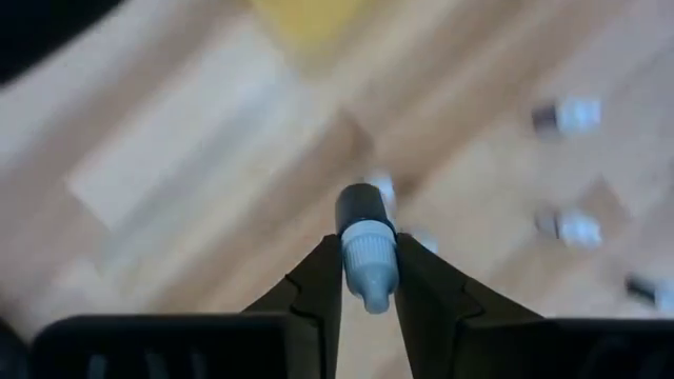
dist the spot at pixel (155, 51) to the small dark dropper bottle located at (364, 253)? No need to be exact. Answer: Approximately 0.22 m.
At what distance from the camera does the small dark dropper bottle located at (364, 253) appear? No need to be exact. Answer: Approximately 0.09 m.
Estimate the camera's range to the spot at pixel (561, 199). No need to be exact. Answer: Approximately 0.26 m.
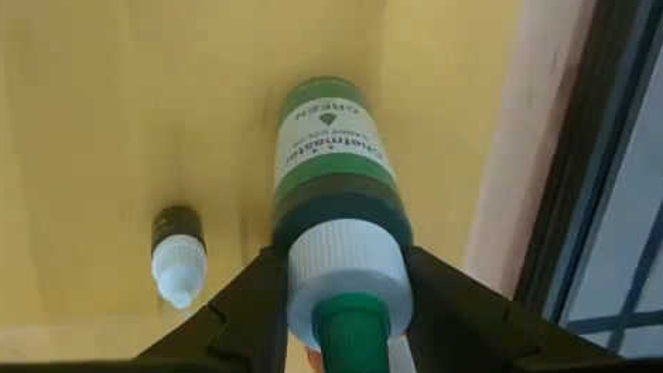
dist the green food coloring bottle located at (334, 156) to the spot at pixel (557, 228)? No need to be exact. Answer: Approximately 0.16 m.
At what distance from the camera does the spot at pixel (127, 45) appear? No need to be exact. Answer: Approximately 0.15 m.
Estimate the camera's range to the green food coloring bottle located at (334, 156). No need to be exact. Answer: Approximately 0.11 m.
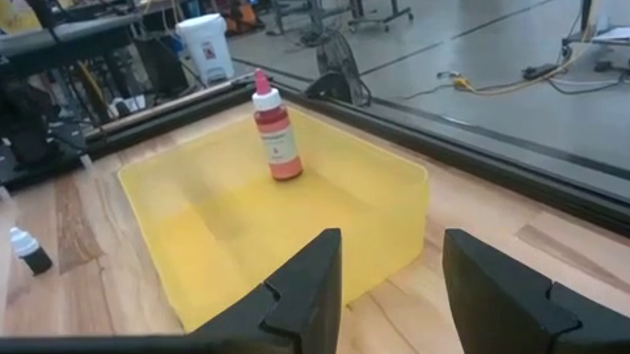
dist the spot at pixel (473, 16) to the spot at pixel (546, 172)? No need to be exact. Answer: Approximately 3.62 m.
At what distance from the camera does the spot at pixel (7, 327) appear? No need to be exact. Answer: Approximately 0.37 m.
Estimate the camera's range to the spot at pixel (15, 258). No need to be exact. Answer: Approximately 0.46 m.
